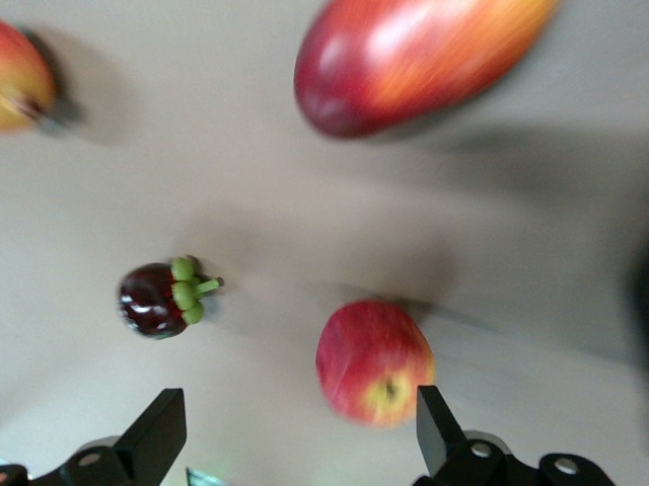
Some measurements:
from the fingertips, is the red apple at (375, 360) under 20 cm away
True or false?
true
